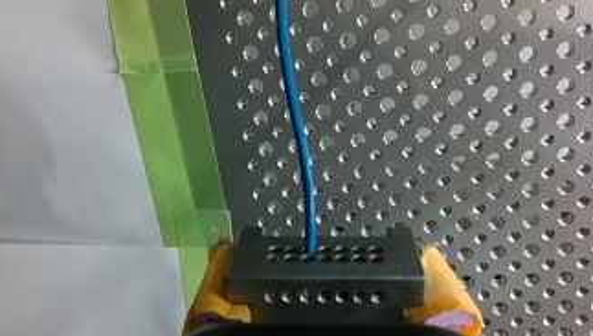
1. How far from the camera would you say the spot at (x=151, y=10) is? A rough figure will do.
The camera is 14 inches from the spot at (x=151, y=10).
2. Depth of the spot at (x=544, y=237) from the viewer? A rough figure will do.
Close to 13 inches.
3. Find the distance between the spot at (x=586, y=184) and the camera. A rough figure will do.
It's about 13 inches away.
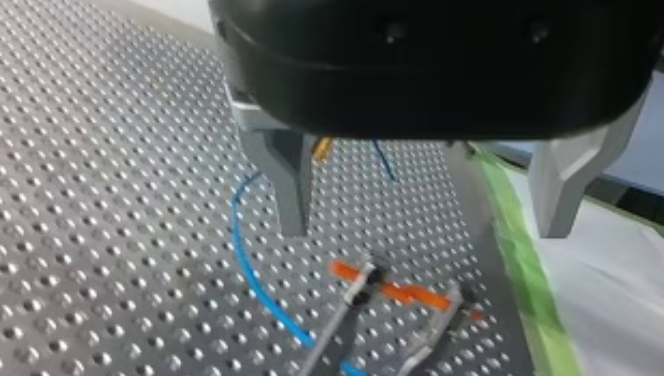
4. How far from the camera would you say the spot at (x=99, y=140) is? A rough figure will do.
The camera is 19 inches from the spot at (x=99, y=140).
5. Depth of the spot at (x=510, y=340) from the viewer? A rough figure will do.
Close to 18 inches.
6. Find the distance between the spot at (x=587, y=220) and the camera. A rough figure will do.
It's about 30 inches away.
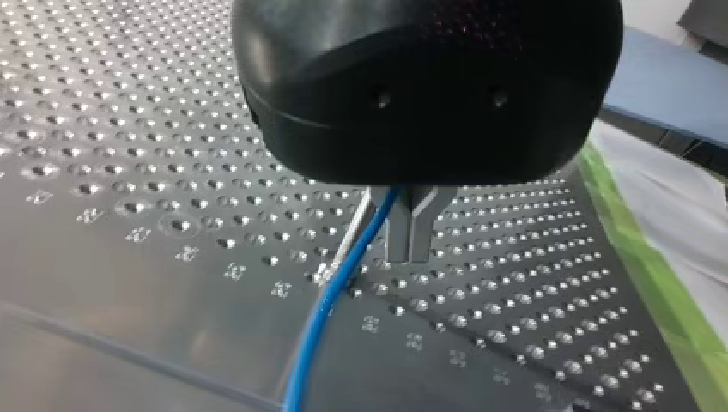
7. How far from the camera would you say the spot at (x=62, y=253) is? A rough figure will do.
The camera is 7 inches from the spot at (x=62, y=253).
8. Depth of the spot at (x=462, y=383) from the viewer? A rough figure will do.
Close to 8 inches.
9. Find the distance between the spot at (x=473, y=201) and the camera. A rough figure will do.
It's about 14 inches away.
